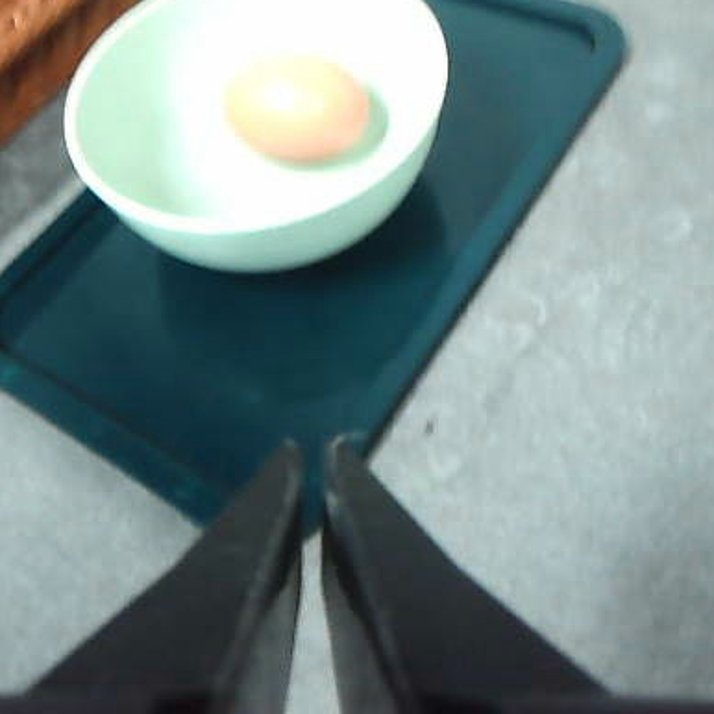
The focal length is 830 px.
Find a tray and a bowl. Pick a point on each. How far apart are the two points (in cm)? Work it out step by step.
Tray: at (176, 367), depth ≈ 29.9 cm
Bowl: at (152, 141), depth ≈ 32.8 cm
Gap in the image plane ≈ 8.6 cm
Depth gap = 32.8 - 29.9 = 2.9 cm
Straight-line distance = √(gap in the image plane² + depth gap²) = √(8.6² + 2.9²) = 9.1 cm
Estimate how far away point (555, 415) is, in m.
0.270
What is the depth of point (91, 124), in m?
0.301
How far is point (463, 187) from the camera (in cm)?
32.5
